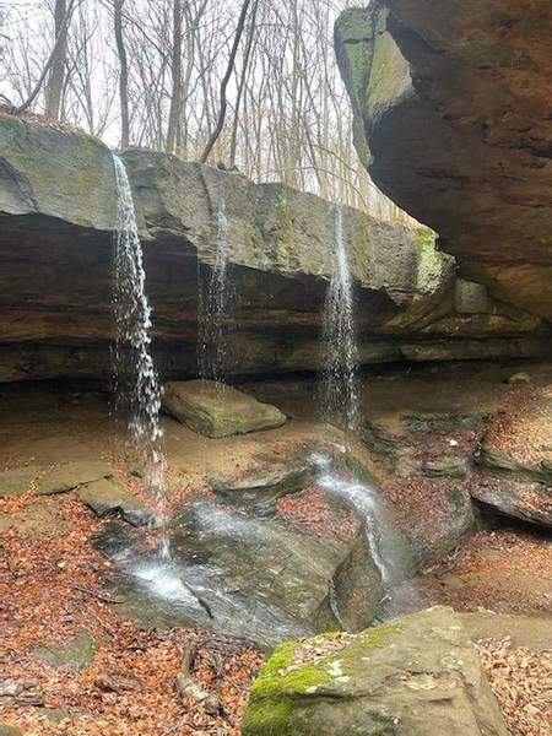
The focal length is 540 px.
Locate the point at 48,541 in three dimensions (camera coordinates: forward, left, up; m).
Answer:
(6.39, 2.67, -2.04)

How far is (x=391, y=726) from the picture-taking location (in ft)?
8.64

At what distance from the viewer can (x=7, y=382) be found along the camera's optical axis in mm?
10664

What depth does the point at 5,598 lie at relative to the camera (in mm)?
5129

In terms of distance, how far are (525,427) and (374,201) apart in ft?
34.6

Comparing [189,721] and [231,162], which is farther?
[231,162]

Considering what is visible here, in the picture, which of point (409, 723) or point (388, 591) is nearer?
point (409, 723)

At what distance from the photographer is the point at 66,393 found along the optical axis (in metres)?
11.5

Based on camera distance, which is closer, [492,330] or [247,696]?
[247,696]

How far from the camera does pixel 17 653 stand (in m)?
4.23

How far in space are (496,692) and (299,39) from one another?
65.8ft

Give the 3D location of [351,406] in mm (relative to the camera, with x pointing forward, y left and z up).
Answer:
(13016, -1803, -924)

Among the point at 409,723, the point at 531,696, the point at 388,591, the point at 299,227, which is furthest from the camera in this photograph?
the point at 299,227

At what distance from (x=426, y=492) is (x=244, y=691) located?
6.56 metres

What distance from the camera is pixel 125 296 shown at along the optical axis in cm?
905

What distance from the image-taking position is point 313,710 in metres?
2.80

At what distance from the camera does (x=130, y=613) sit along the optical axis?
5.26 metres

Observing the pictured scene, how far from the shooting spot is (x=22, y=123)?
6.50m

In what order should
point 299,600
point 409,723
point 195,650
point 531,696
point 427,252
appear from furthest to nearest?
point 427,252
point 299,600
point 195,650
point 531,696
point 409,723

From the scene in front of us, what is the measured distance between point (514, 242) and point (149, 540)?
7.13 m

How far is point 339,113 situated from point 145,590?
19041mm

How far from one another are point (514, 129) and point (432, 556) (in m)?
6.63

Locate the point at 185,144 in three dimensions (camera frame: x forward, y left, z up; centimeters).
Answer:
(1725, 286, 709)
